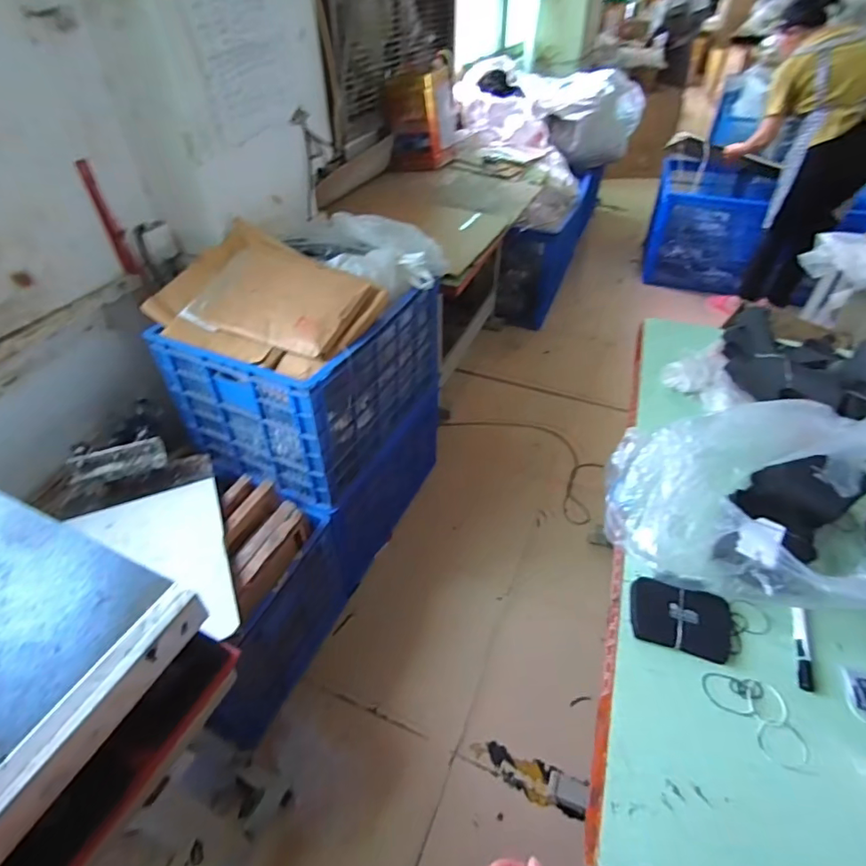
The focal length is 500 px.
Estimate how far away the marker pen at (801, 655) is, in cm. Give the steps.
Edges: (799, 608), (807, 692)
Real size parallel to the image plane: about 11.7 cm
Size in pixels = sqrt((807 - 799)^2 + (692 - 608)^2) = 84 px
Distance from the camera = focal length * real size / size in pixels = 500 * 11.7 / 84 = 69.6 cm
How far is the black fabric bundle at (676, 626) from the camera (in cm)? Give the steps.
Edges: (629, 603), (735, 635)
Real size parallel to the image plane: about 15.8 cm
Size in pixels = sqrt((735 - 629)^2 + (635 - 603)^2) = 111 px
Distance from the camera = focal length * real size / size in pixels = 500 * 15.8 / 111 = 71.2 cm
